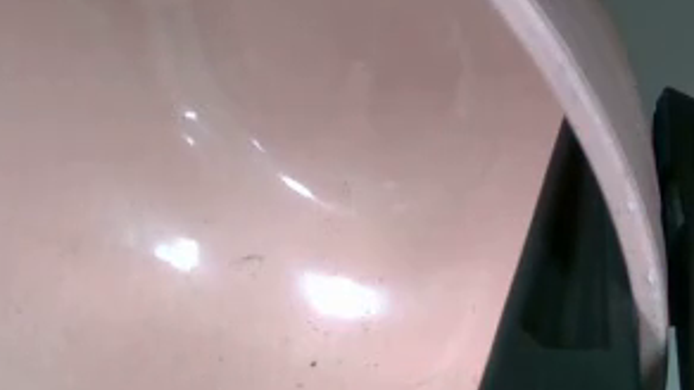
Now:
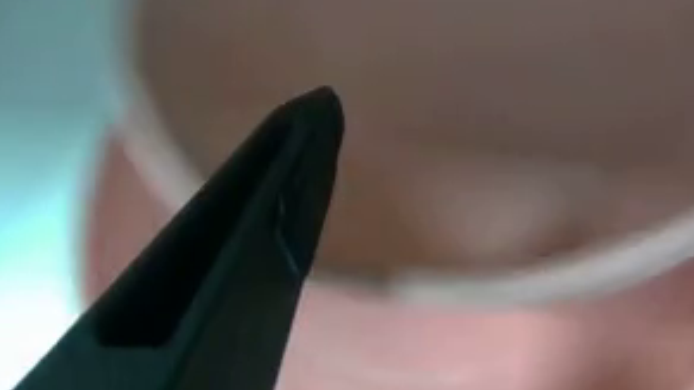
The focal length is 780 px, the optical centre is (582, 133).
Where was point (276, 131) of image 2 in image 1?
on the gripper
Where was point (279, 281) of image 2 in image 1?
on the gripper
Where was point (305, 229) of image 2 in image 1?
on the gripper
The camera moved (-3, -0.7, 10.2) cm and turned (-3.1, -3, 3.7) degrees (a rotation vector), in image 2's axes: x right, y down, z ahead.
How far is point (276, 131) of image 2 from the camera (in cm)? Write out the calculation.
Same point in image 1: it moves with the camera, so can't triangulate
Depth by eye ~ 10.1 cm
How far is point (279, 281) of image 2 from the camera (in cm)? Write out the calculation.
Same point in image 1: it moves with the camera, so can't triangulate
Depth by eye ~ 9.2 cm
